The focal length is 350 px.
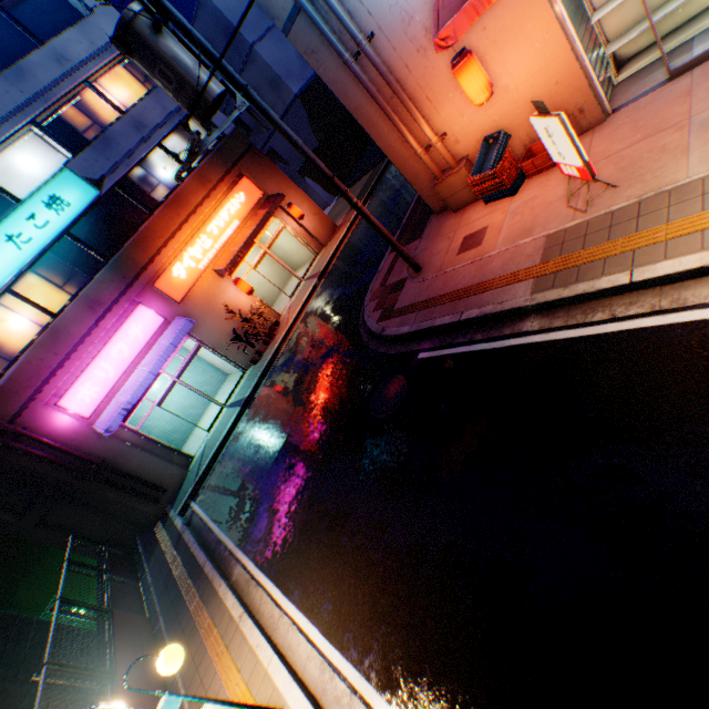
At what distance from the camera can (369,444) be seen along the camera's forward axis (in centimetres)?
708

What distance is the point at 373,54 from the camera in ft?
24.5

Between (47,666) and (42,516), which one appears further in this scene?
(42,516)

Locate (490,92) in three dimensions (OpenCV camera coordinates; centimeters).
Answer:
(266, -514, 695)

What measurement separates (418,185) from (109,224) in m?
12.3

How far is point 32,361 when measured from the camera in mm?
11891

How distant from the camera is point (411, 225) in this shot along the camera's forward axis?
11695mm

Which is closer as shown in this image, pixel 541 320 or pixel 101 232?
pixel 541 320

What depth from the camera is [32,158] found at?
13.0 metres

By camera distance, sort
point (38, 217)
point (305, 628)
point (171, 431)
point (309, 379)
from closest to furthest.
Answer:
point (305, 628)
point (309, 379)
point (38, 217)
point (171, 431)

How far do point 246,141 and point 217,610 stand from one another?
1874cm

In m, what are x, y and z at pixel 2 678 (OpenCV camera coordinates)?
(-7.70, 7.09, 7.76)

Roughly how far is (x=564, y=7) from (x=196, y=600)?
46.6ft

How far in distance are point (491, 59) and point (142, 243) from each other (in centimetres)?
1337

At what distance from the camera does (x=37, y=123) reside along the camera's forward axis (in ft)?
41.8

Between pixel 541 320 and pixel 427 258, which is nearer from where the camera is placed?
pixel 541 320

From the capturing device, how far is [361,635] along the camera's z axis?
15.9 feet

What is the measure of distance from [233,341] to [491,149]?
12467mm

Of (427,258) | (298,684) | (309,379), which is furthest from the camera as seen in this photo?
(309,379)

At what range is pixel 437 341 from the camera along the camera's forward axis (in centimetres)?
737

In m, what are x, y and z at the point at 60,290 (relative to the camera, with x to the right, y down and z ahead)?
(-10.80, -2.34, 13.02)

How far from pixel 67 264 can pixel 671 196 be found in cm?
1729

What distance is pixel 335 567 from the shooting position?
232 inches
